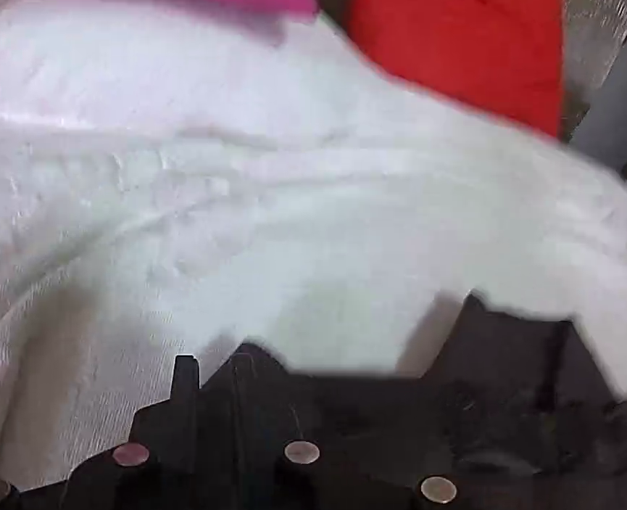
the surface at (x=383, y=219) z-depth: 323 millimeters
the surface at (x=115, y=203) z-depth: 263 millimeters
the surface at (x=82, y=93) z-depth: 324 millimeters
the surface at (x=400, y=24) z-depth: 559 millimeters
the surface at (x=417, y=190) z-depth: 361 millimeters
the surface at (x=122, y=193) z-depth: 271 millimeters
